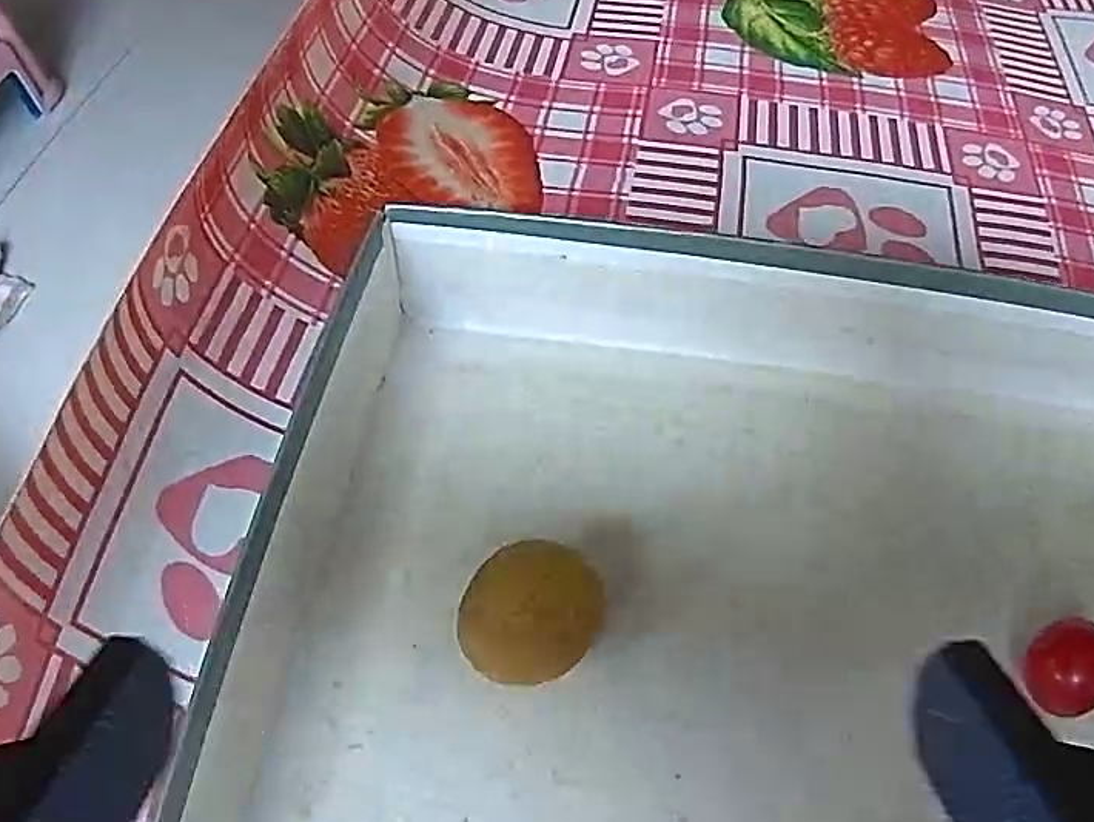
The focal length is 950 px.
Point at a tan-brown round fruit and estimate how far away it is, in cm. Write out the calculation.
Location: (529, 616)
Edge pixels: (474, 668), (583, 559)
Size in the image = sqrt((583 - 474)**2 + (668 - 559)**2) = 154 px
Real size ~ 2.8 cm
Distance from the camera = focal length * real size / size in the image = 950 * 2.8 / 154 = 17.3 cm
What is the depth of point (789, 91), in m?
0.295
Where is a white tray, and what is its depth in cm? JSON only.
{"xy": [811, 469], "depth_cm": 20.5}
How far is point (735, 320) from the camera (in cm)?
21.5
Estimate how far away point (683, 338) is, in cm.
22.1
